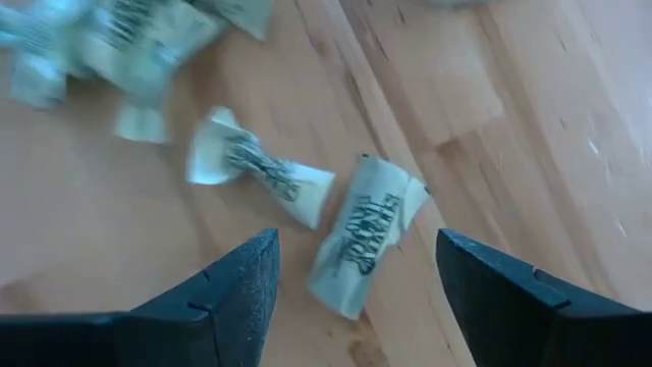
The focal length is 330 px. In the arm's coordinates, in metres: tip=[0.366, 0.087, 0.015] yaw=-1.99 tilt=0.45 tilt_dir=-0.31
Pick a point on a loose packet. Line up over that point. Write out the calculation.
Loose packet: pixel (369, 245)
Spot straight below the gripper: (360, 237)
Offset right in the image ≈ 0.003 m
Offset up in the image ≈ -0.003 m
Image right, in the arm's axes = (cos(yaw), sin(yaw)) = (cos(-1.99), sin(-1.99)) = (-0.407, -0.913)
Image up, in the arm's axes = (-sin(yaw), cos(yaw)) = (0.913, -0.407)
Move = offset right * image right + offset up * image up = 0.003 * (-0.407, -0.913) + (-0.003) * (0.913, -0.407) = (-0.004, -0.002) m
New position = tip + move = (0.366, 0.087) + (-0.004, -0.002) = (0.362, 0.085) m
Length of the move = sqrt((-0.004)^2 + (-0.002)^2) = 0.004 m
Lined up before moving (within 0.02 m)? 0.004 < 0.02, so yes
